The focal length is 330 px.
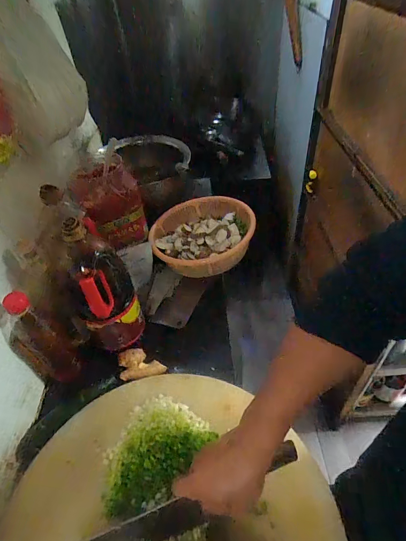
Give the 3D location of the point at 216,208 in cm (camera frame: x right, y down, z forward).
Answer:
(3.4, -16.0, 84.0)

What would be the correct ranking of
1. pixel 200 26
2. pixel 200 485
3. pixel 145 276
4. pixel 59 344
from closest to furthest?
pixel 200 26, pixel 200 485, pixel 59 344, pixel 145 276

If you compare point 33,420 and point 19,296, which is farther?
point 33,420

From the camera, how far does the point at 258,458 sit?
0.350 m

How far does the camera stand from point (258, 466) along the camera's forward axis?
34.9 cm

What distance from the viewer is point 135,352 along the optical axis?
24.69 inches

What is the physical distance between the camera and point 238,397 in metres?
0.538

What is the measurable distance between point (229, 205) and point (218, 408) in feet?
1.606

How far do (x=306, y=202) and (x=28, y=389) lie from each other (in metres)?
1.061

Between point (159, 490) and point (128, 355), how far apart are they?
240 mm

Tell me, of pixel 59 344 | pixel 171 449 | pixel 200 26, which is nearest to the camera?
pixel 200 26

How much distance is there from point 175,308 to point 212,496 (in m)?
0.397

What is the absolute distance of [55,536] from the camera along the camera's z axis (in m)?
0.434

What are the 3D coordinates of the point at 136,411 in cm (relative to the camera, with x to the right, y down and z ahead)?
(-10.7, 22.9, 52.8)

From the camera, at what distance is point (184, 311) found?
0.717m

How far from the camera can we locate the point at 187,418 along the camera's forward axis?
52.3cm

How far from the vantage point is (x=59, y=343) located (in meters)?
0.581

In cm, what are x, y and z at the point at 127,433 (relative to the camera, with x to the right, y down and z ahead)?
(-11.8, 25.3, 50.7)

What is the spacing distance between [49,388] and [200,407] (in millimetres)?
263

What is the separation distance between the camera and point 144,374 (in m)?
0.606

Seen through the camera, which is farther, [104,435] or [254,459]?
[104,435]

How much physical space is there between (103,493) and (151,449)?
3.54 inches
